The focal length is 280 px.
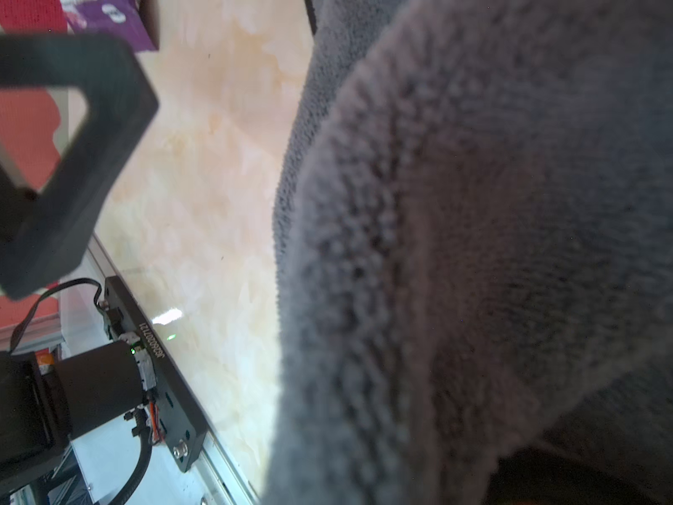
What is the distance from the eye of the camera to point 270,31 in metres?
0.140

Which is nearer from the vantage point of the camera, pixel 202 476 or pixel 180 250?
pixel 180 250

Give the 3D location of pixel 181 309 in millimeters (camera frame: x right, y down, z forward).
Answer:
(-125, 43, 241)

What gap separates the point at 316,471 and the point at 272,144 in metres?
0.139

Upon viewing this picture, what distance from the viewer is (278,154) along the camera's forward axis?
149 millimetres

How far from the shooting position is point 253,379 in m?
0.193

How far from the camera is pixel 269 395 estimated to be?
184 mm

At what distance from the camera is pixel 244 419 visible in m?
0.206

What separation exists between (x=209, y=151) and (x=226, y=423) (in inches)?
7.32

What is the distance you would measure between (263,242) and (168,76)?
0.452 feet

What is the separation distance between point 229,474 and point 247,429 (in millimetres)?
59

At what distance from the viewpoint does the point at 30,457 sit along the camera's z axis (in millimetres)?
212

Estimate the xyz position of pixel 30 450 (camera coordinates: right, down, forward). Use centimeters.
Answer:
(-20.7, 12.6, 21.1)

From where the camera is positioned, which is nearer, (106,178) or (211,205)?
(106,178)

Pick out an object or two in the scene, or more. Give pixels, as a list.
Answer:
- bunched cloth [520, 218]

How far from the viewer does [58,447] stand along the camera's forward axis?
0.729ft

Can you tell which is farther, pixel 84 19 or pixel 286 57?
pixel 84 19

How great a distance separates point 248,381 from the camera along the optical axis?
197 millimetres
